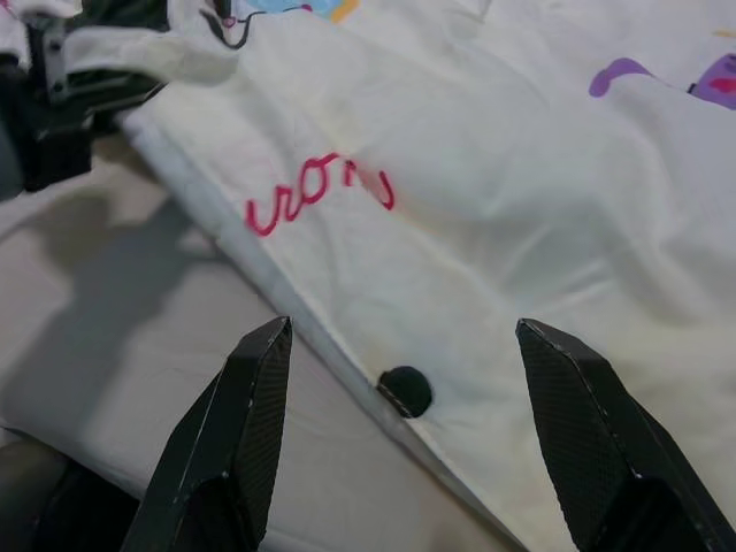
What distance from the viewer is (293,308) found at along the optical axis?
0.239 meters

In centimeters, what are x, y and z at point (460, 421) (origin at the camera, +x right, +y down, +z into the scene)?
(4.1, 6.6, 21.0)

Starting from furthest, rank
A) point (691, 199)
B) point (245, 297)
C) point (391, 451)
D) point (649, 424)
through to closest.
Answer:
point (245, 297) → point (391, 451) → point (691, 199) → point (649, 424)

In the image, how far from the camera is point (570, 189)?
0.208 m

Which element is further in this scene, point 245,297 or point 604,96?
point 245,297

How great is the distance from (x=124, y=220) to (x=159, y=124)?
3.77 inches

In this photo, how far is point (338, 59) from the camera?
11.73 inches

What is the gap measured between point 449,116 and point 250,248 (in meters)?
0.126

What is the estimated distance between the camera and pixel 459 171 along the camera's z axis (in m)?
0.226

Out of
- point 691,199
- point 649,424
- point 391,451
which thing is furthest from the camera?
point 391,451

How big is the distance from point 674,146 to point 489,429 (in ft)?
0.500

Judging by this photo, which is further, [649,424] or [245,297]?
[245,297]

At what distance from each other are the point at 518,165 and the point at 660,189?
60 mm

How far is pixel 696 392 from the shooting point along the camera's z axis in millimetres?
174

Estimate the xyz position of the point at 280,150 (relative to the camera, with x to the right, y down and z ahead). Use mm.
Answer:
(-48, -67, 253)

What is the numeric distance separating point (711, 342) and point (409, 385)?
0.118 metres

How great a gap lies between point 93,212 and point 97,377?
0.390 feet

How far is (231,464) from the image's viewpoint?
6.8cm

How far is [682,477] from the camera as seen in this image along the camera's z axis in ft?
0.214

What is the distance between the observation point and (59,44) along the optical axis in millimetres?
192

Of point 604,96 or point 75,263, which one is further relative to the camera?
point 75,263

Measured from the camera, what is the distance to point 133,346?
10.76 inches

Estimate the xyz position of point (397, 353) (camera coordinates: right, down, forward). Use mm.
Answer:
(13, 35, 208)
